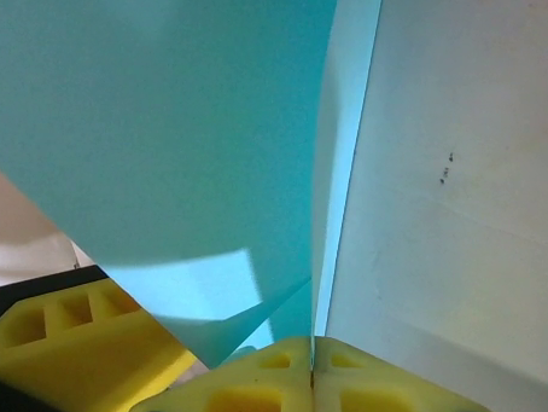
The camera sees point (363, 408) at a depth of 73 mm.
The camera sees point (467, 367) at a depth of 98 mm.
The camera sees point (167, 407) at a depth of 67 mm.
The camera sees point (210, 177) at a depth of 97 mm.
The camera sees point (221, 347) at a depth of 122 mm.
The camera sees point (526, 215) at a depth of 74 mm.
